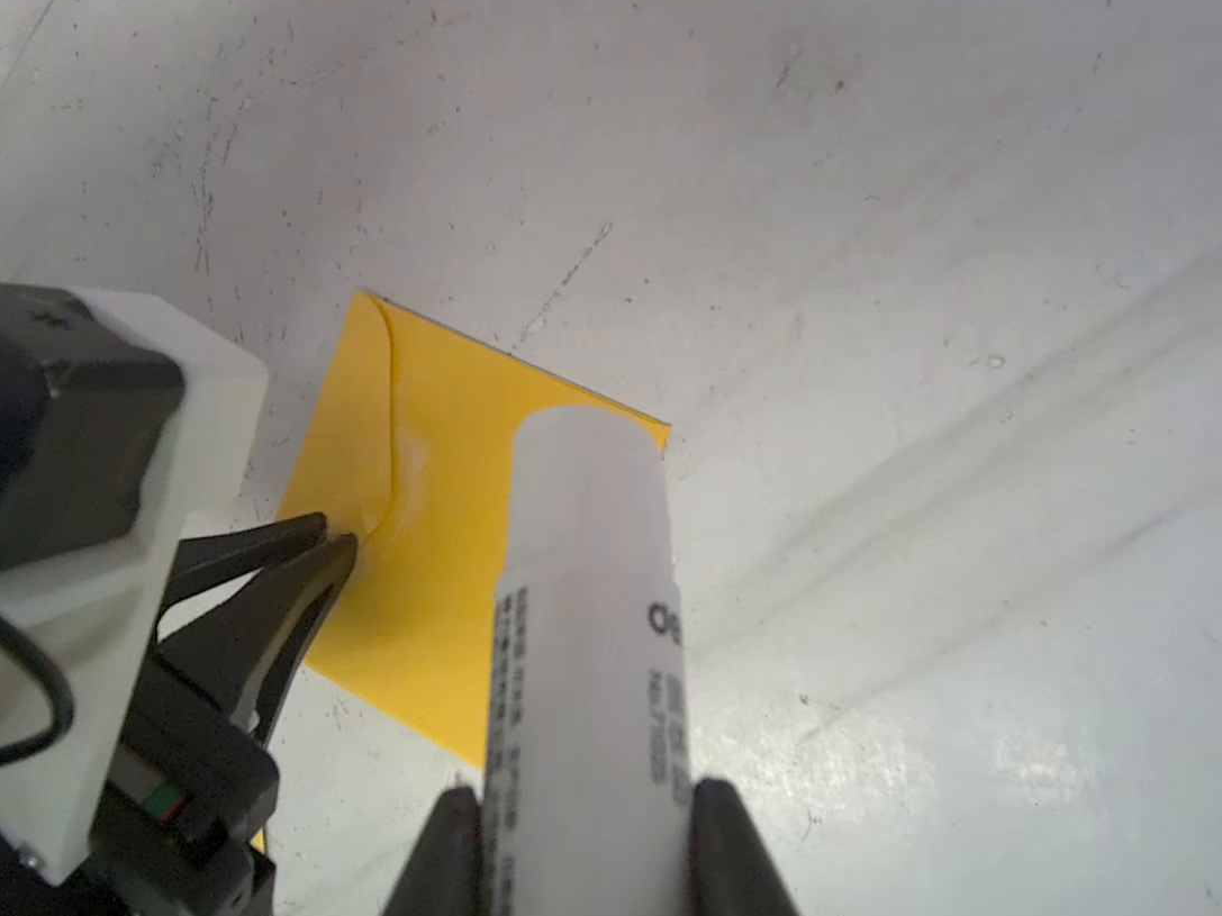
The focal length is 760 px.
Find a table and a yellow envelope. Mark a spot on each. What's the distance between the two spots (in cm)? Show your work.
Table: at (1032, 323), depth: about 18.9 cm
Yellow envelope: at (425, 626), depth: about 24.8 cm
Gap across the image: about 18.5 cm
Depth gap = 24.8 - 18.9 = 5.9 cm
Total distance = sqrt(gap across the image^2 + depth gap^2) = sqrt(18.5^2 + 5.9^2) = 19.4 cm
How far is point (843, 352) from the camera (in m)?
0.203
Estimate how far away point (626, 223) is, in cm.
21.9
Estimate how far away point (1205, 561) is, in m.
0.181
